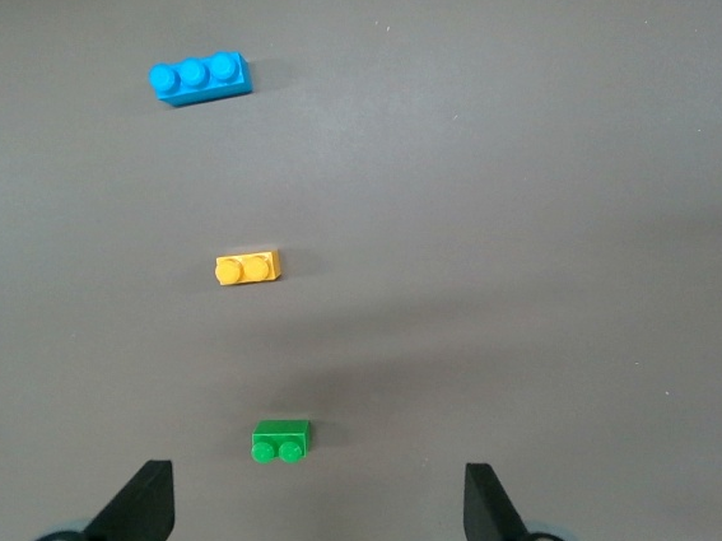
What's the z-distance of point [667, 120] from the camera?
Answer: About 55.1 centimetres
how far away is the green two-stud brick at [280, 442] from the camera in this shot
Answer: About 56.8 centimetres
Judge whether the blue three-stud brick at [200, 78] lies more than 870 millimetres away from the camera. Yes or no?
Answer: No
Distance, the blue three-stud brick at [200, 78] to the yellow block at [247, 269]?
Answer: About 20.2 centimetres
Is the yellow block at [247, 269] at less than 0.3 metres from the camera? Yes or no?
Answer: No
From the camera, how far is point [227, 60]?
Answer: About 50.3 centimetres
